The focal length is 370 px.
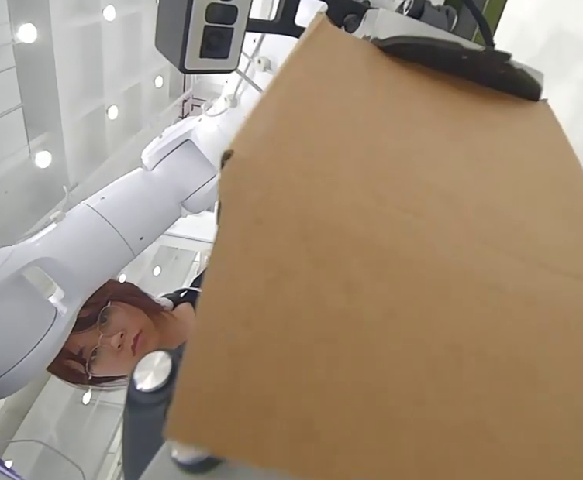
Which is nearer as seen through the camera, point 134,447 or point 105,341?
point 134,447

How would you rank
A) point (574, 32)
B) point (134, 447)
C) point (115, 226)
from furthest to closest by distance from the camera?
point (115, 226)
point (574, 32)
point (134, 447)

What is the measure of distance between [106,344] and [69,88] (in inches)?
197.61

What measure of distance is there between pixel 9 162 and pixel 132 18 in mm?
2466

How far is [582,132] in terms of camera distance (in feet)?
0.856

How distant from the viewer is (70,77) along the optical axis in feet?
14.929

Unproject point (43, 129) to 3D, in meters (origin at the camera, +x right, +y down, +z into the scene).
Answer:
(-2.981, -1.322, 4.628)

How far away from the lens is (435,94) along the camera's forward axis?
0.308 ft

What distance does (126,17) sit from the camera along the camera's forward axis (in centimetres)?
492.3

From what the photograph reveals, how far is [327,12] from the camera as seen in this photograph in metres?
0.209

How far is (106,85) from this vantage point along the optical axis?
510.2cm

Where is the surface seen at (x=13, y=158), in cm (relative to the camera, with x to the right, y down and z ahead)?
(-310.7, -91.5, 437.3)

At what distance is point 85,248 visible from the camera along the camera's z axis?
451 mm

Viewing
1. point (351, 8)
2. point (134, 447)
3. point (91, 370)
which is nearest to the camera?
point (134, 447)

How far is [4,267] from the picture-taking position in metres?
0.406

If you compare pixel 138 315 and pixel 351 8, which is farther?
pixel 138 315

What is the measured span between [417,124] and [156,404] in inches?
3.10

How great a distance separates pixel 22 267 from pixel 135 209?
120 millimetres

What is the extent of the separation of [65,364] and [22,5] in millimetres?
4777

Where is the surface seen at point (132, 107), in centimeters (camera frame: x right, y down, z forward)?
(-242.4, -199.5, 567.3)

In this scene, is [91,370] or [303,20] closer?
[303,20]

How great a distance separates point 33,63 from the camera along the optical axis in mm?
4196

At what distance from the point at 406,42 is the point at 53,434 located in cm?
577.9
